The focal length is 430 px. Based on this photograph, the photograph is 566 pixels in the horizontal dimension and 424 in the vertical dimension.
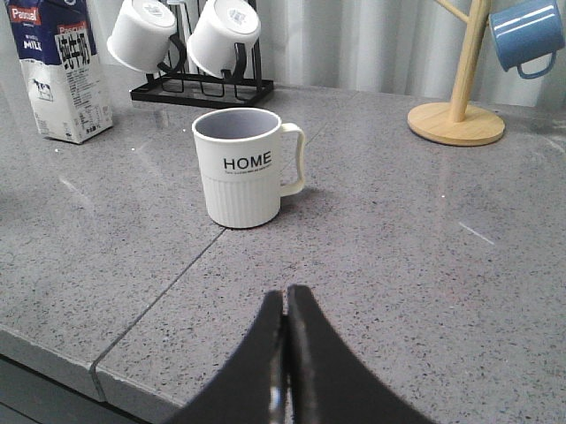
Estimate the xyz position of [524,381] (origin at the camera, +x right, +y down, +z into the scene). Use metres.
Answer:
(0.155, 0.114, 0.278)

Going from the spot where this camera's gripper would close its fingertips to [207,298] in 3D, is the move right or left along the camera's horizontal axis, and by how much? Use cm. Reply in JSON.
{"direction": "left", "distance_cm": 6.1}

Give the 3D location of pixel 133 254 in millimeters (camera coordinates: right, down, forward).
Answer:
(-133, 48, 397)

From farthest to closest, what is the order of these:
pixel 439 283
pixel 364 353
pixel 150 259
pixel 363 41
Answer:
1. pixel 363 41
2. pixel 150 259
3. pixel 439 283
4. pixel 364 353

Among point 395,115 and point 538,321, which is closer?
point 538,321

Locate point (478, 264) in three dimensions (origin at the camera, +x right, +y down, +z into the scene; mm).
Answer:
(168, 53, 373)

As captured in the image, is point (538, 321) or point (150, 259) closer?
point (538, 321)

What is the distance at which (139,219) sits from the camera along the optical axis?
0.445 metres

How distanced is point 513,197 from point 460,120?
6.95 inches

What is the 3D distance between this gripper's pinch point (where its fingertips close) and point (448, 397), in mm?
204

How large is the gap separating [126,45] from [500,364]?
2.108 feet

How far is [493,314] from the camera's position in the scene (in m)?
0.325

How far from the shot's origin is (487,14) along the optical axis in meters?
0.530

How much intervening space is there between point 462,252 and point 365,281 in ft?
0.321

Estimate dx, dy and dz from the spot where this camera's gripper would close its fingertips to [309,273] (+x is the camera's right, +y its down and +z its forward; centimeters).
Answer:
(2.2, 2.9, 25.3)

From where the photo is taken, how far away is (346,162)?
0.541 m

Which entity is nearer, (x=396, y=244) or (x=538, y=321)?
(x=538, y=321)

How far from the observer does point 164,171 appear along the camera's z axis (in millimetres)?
531

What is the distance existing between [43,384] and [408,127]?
20.70 inches

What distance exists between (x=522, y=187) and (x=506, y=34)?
0.598ft

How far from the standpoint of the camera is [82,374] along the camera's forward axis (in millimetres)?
302

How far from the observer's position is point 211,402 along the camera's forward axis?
67 mm

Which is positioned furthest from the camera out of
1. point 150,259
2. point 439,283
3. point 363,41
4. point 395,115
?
point 363,41

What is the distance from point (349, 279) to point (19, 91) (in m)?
0.751

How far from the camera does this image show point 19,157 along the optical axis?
1.885 feet

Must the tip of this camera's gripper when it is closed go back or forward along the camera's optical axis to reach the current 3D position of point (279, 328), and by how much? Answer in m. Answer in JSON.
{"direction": "back", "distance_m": 0.025}

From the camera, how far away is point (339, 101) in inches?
28.58
